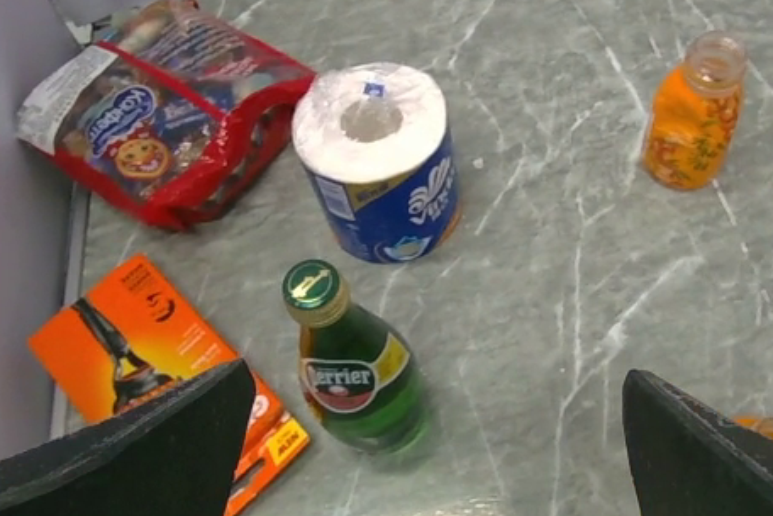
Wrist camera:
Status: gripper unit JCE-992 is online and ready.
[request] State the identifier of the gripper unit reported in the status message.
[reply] The gripper unit's identifier is JCE-992.
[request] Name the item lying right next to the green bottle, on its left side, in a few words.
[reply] An orange package
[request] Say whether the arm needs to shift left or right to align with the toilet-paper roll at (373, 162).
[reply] Left
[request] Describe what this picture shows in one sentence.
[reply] A gripper's two dark fingers reach over a grey marbled surface holding a green Perrier bottle, a paper roll in blue wrapping, a red-trimmed bag, an orange package and a small bottle with an orange wrapper.
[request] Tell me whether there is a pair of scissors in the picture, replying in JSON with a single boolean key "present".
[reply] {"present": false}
